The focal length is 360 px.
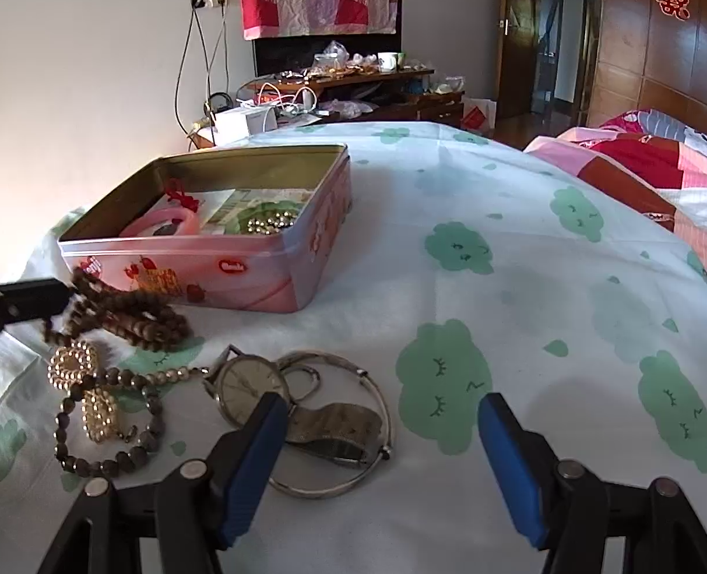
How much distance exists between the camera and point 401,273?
0.209 meters

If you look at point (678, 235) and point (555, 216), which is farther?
point (678, 235)

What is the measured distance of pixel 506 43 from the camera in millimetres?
2373

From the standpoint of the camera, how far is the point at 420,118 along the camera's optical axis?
5.576 ft

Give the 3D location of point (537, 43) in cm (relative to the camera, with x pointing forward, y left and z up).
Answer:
(274.5, -185.6, 260.8)

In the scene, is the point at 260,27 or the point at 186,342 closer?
the point at 186,342

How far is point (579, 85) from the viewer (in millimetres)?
3399

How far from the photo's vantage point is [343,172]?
24.8 cm

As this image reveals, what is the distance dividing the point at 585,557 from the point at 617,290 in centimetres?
18.9

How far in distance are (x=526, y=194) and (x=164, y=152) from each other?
5.004ft

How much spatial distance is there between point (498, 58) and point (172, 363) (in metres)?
3.300

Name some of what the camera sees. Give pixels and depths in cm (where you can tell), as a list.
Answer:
- wristwatch [253,390]
- silver bangle [340,359]
- open pink tin [250,282]: 17.8 cm
- brown wooden bead string [122,317]
- dark bead bracelet [99,463]

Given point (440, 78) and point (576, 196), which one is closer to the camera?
point (576, 196)

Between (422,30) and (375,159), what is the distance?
2173 mm

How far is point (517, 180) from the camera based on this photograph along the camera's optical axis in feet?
0.958

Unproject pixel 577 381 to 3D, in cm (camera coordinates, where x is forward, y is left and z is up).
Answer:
(13.6, -10.2, -4.2)

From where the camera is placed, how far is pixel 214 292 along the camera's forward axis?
18.8cm

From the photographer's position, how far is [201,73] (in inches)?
49.15
